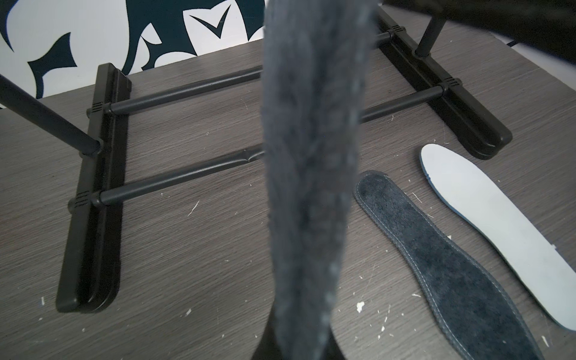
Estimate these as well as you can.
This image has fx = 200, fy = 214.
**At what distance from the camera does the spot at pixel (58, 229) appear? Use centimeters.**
27.1 cm

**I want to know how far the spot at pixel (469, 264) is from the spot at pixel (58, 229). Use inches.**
20.5 in

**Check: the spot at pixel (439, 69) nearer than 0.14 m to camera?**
no

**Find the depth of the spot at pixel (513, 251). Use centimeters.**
23.4 cm

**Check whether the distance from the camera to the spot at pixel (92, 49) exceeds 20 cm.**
yes

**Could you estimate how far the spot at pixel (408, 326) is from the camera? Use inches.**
8.4 in

